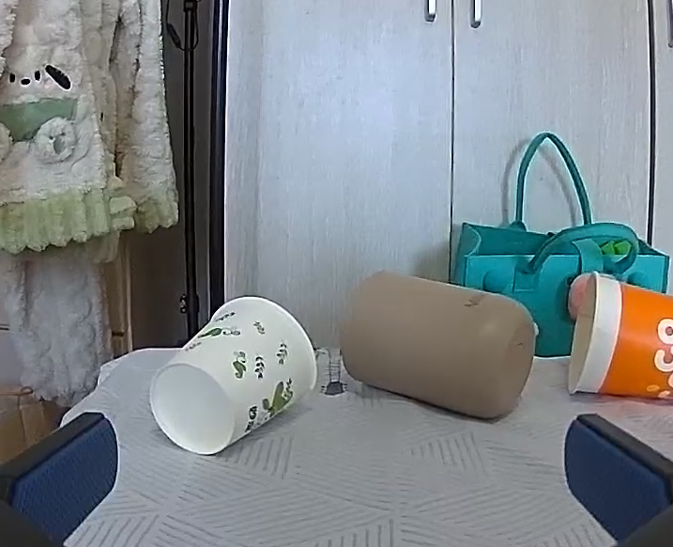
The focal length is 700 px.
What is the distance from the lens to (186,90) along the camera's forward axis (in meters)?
1.239

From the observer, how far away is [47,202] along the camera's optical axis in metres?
0.686

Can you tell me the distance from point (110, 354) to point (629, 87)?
0.944 metres

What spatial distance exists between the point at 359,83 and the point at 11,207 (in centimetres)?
54.9

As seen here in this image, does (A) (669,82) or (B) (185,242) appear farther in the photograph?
(B) (185,242)

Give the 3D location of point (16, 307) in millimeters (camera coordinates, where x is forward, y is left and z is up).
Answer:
(958, 472, -52)

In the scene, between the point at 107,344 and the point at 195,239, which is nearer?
the point at 107,344

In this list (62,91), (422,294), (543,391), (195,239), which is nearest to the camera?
(422,294)

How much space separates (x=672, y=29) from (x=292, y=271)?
75.6 cm

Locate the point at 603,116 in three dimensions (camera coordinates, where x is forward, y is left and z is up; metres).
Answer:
(1.051, -0.429, 0.251)

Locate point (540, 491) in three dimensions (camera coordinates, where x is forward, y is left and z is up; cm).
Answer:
(31.4, -9.7, -10.4)

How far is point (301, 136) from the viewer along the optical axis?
1.017 meters

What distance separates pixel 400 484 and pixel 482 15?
34.39 inches

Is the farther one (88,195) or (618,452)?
(88,195)

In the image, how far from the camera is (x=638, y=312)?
1.352 ft

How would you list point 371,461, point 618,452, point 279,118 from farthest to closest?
point 279,118, point 371,461, point 618,452

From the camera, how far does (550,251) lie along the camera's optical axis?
0.867 m

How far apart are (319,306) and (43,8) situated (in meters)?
0.589

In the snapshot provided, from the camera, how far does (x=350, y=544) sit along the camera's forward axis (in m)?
0.265

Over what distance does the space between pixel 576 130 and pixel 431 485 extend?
0.870 meters

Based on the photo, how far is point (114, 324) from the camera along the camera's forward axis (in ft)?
3.704

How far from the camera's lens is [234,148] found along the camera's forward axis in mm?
1010

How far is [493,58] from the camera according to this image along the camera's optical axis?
102.3 cm
